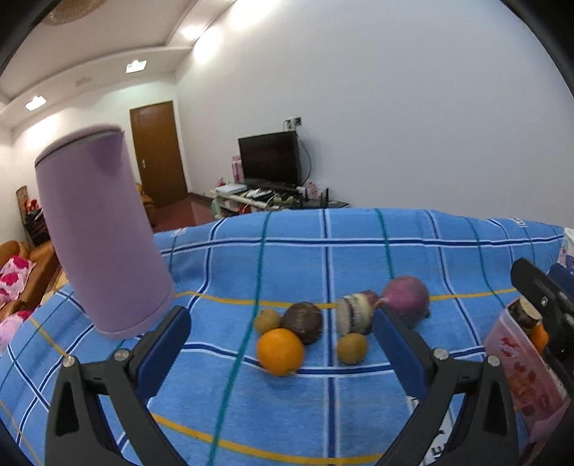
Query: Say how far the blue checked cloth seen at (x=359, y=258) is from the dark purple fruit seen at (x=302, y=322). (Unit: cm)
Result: About 11.2 centimetres
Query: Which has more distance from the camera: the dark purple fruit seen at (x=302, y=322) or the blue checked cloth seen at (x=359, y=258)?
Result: The blue checked cloth
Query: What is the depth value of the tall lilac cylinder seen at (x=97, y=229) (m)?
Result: About 0.156 metres
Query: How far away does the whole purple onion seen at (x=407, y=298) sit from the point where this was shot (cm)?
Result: About 16.7 centimetres
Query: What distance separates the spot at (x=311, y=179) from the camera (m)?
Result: About 1.703 metres
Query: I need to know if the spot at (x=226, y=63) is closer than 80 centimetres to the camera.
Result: No
